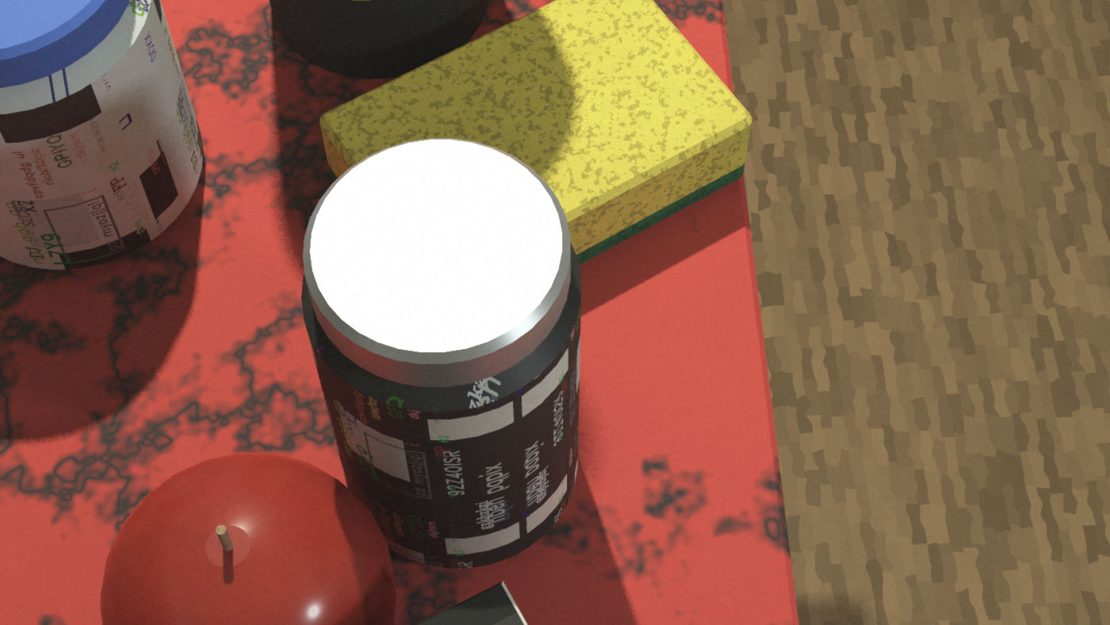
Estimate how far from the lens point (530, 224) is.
Approx. 39.5 cm
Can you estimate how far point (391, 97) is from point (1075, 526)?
Approx. 99.5 cm
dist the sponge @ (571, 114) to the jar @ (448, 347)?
Approx. 16.4 cm
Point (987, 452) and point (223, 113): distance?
Approx. 97.9 cm
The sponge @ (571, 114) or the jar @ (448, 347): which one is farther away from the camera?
The sponge
